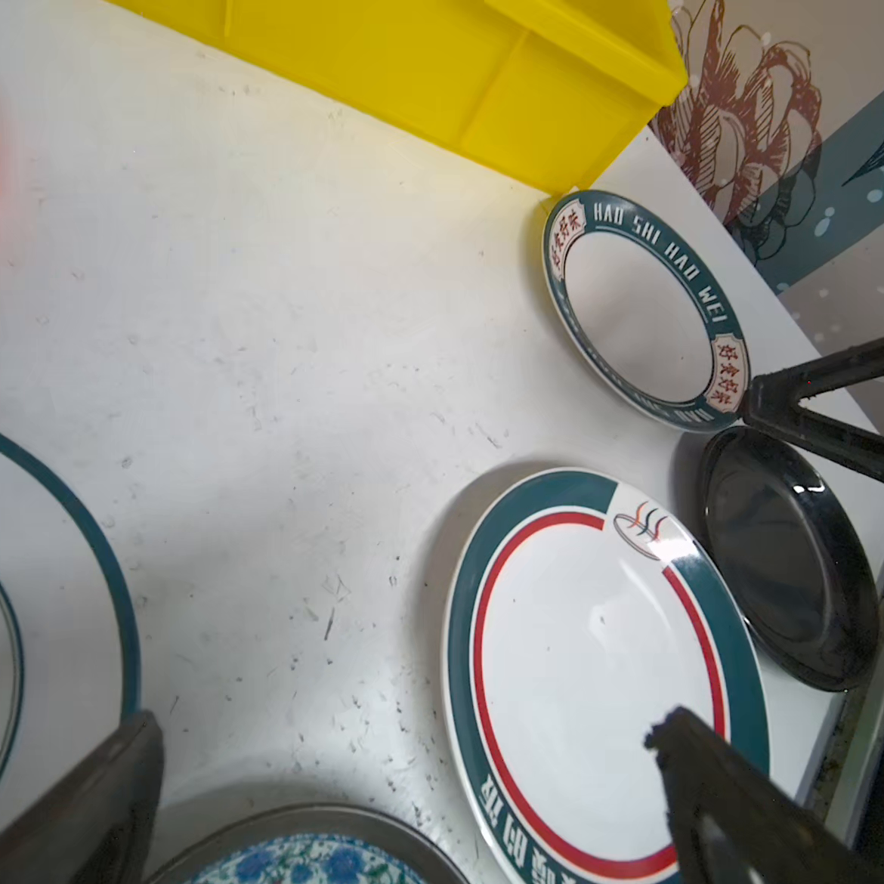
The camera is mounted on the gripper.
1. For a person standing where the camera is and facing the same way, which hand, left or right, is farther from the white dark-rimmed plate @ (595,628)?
Left
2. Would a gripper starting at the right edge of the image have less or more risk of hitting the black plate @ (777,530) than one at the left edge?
More
